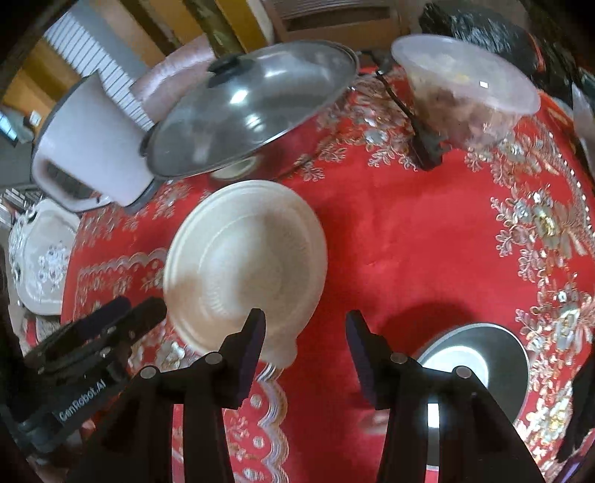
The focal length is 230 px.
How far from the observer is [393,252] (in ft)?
0.594

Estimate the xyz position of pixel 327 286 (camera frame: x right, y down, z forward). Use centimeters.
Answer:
(1.9, 2.5, 18.8)

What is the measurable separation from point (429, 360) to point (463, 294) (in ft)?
0.200

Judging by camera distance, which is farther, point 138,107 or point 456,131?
point 138,107

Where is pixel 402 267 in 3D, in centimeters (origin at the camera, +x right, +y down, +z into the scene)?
(8.0, 0.9, 17.5)

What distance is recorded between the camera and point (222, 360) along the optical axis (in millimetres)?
75

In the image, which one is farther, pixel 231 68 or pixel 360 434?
pixel 231 68

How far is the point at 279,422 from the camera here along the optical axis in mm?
159

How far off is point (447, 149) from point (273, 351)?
0.231 metres

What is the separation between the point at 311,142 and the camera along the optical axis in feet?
0.633

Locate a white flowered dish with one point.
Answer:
[41, 256]

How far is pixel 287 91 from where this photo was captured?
24.4 cm

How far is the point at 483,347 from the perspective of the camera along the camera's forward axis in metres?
0.118

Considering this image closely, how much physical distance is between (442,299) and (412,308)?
27 millimetres

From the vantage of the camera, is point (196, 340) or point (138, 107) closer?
point (196, 340)

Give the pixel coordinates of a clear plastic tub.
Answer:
[464,86]

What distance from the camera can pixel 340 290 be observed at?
0.603ft

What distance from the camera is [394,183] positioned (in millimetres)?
200

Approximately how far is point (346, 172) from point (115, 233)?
424mm
